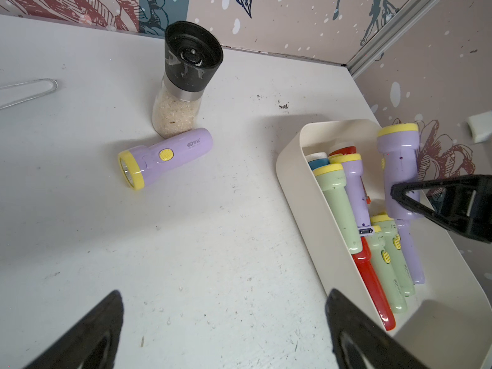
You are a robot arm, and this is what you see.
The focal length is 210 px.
How far the fingers are from the grinder at 185,78?
a. 0.195 m
b. 0.090 m
c. 0.019 m
d. 0.041 m

a

